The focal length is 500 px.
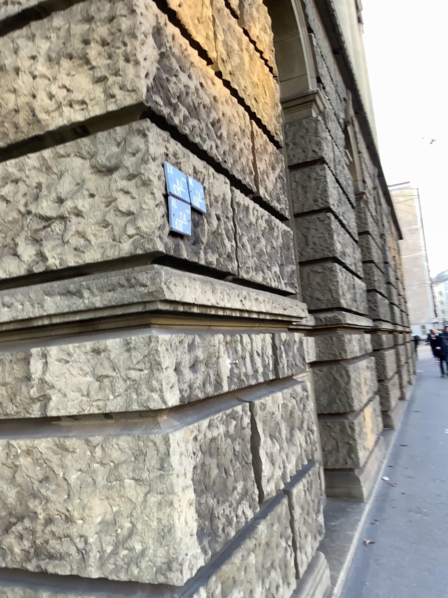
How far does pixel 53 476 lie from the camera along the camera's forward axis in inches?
66.5

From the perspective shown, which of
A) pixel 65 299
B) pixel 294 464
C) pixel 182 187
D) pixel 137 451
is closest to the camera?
pixel 137 451

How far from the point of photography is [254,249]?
256 cm

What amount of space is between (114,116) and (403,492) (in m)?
4.52

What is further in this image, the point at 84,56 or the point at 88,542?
the point at 84,56

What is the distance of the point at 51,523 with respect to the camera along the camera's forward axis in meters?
1.68

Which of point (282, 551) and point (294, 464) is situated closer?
point (282, 551)

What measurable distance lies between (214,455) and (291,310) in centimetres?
137

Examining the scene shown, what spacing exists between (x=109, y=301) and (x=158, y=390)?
33 cm

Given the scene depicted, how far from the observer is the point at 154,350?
159 cm

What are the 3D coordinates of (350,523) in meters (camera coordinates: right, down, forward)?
(1.02, 1.85, 3.98)

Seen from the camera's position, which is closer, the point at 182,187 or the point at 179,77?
the point at 182,187

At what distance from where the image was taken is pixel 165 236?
1.69 metres

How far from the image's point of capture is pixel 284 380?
9.28 feet

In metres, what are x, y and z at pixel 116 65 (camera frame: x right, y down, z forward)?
(-0.37, -0.78, 1.71)

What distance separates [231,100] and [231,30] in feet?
1.40

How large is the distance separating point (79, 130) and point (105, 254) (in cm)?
48

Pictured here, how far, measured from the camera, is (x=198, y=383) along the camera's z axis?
1796mm

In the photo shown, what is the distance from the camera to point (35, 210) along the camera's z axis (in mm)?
1826

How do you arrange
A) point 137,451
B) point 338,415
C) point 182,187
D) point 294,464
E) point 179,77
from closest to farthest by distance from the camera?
point 137,451 < point 182,187 < point 179,77 < point 294,464 < point 338,415

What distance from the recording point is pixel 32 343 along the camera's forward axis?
1.80 meters

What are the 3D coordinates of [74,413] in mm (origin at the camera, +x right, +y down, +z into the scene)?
(-501, 408, 1676)

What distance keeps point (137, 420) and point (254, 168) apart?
1.68 m
